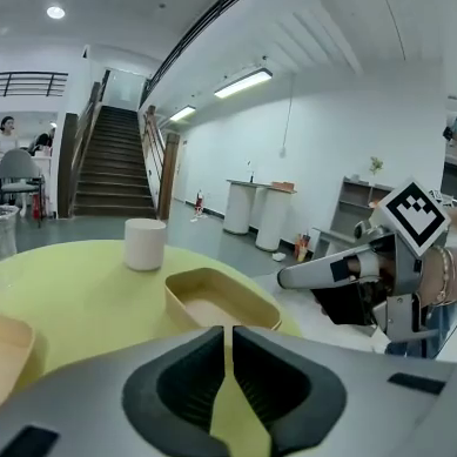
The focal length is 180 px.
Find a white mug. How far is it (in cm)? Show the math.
Pixel: (145, 244)
Endpoints: (123, 244), (165, 244)
Span in pixels = 165 − 123 = 42 px
Real span ≈ 8.2 cm
Distance = focal length × real span ÷ span in pixels = 180 × 8.2 ÷ 42 = 35.1 cm
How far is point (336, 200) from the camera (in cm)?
180.1
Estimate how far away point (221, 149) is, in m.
3.397
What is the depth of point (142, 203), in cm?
263.2
